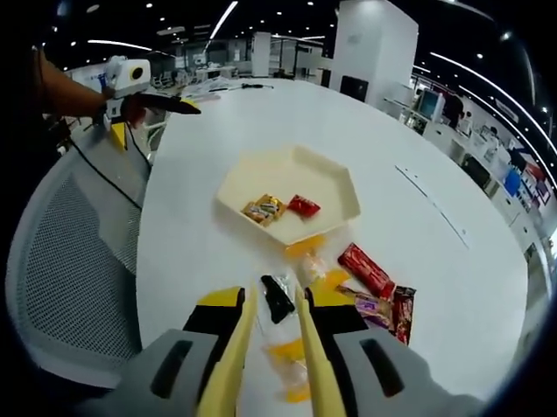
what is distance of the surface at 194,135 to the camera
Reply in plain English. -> Depth: 449 mm.
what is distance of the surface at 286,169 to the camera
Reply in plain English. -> Depth: 338 mm.
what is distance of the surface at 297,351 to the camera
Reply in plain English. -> Depth: 134 mm.
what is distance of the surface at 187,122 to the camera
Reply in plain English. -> Depth: 524 mm.
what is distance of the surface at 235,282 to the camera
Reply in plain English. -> Depth: 191 mm.
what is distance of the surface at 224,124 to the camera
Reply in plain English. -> Depth: 506 mm.
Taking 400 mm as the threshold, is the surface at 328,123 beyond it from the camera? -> yes
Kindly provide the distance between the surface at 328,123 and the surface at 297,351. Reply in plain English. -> That's roughly 636 mm.
